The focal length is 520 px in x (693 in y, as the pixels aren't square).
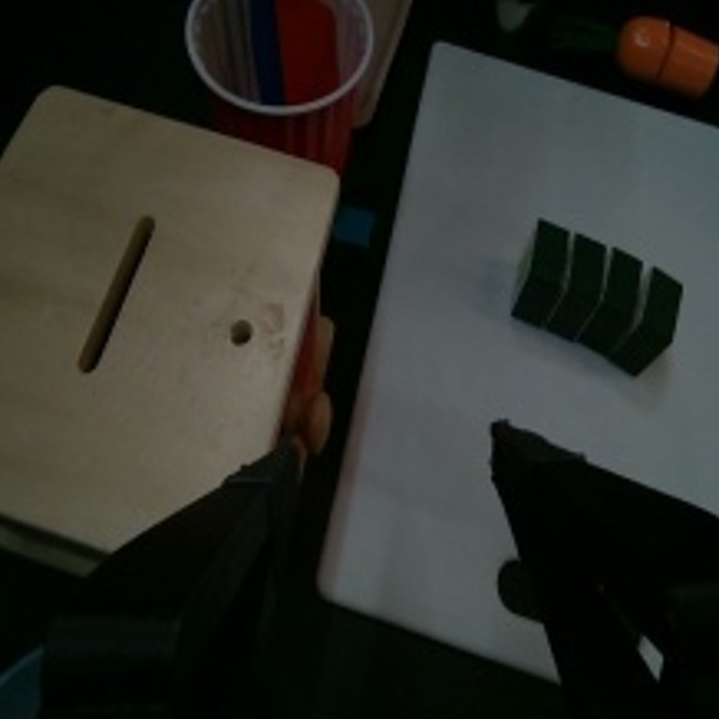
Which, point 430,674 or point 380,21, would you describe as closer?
point 430,674

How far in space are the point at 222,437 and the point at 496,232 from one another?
23.5 centimetres

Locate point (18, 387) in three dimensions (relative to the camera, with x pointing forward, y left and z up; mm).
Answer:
(186, 123, -8)

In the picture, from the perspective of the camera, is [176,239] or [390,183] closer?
[176,239]

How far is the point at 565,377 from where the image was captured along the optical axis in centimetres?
31.6

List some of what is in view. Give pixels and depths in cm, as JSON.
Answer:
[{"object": "white cutting board", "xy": [440, 443], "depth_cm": 29.5}, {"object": "sushi roll", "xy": [595, 288], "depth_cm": 29.3}]

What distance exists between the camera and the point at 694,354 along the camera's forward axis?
1.081 feet

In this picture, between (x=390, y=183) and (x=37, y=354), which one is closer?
(x=37, y=354)

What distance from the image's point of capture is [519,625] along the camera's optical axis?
0.864 feet

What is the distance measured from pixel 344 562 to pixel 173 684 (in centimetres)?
20.5

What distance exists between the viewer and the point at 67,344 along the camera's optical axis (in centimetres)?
19.4

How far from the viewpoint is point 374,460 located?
0.289m

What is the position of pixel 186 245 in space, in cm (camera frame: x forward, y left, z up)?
(21.3, 7.1, 3.5)

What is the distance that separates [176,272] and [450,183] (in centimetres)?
21.7

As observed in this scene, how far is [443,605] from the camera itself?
264 millimetres

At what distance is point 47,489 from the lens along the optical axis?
0.572 ft

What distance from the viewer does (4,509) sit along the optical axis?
0.171 m

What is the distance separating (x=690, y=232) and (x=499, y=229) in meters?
0.142
